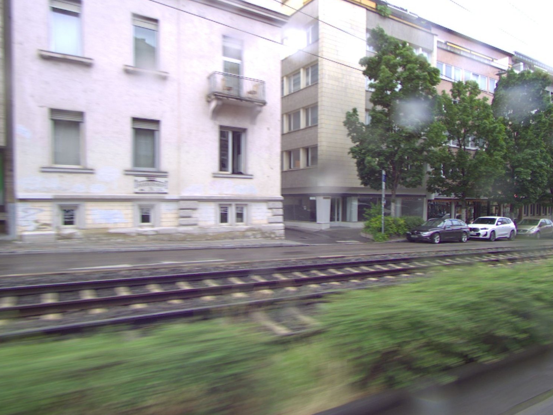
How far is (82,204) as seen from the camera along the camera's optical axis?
1461cm

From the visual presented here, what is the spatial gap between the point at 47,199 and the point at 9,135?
501 centimetres

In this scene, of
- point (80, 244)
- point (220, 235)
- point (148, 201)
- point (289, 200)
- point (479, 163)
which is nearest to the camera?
point (80, 244)

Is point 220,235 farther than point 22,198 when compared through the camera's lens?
Yes

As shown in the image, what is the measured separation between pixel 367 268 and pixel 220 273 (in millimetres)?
4635

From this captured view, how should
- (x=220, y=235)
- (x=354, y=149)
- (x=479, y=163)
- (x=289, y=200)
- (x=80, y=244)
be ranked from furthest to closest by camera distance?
(x=289, y=200) > (x=479, y=163) > (x=354, y=149) > (x=220, y=235) > (x=80, y=244)

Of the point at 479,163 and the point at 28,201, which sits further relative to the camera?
the point at 479,163

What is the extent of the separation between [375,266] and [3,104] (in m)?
17.4

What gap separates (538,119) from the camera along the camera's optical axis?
3168cm

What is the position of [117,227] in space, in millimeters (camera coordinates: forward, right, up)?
(15274, -6793, -821)

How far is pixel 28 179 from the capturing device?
13572 mm

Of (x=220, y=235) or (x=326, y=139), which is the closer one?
(x=220, y=235)

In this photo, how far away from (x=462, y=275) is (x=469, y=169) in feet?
85.1

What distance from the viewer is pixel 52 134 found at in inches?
566

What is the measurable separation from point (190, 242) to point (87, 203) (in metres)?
4.49

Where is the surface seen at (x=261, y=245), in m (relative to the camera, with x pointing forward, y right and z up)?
(16.23, -0.70, -1.63)

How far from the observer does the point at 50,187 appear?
14.0m

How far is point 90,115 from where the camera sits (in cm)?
1474

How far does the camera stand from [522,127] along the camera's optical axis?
1309 inches

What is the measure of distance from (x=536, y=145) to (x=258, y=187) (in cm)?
2643

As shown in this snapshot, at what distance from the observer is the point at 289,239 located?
18.7 meters

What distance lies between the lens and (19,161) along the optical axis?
13400 millimetres

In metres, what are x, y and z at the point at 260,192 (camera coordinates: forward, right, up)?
(19.23, -0.85, 0.76)
